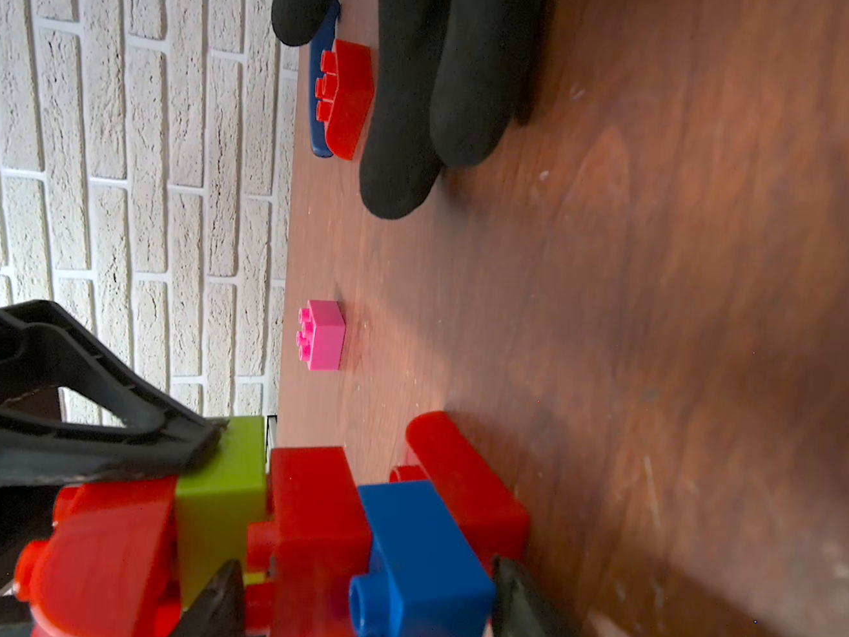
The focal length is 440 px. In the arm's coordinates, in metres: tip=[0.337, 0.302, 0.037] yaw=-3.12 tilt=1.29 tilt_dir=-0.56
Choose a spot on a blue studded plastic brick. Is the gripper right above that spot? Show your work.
Blue studded plastic brick: pixel (420, 602)
Where the gripper would land: (376, 586)
Error right in the image ≈ 0.022 m
Error up in the image ≈ 0.006 m (as if seen from straight overhead; perspective puts the point's pixel below the landing spot)
Image right, in the arm's axes = (cos(yaw), sin(yaw)) = (cos(-3.12), sin(-3.12)) = (-1.000, -0.022)
Image up, in the arm's axes = (-sin(yaw), cos(yaw)) = (0.022, -1.000)
Move = error right · image right + error up · image up = 0.022 · (-1.000, -0.022) + 0.006 · (0.022, -1.000) = (-0.022, -0.006) m
Goal = tip + move = (0.337, 0.302) + (-0.022, -0.006) = (0.315, 0.296) m
Length of the move = √((-0.022)² + (-0.006)²) = 0.023 m
Lined up (within 0.02 m)? 0.023 ≥ 0.02, so no
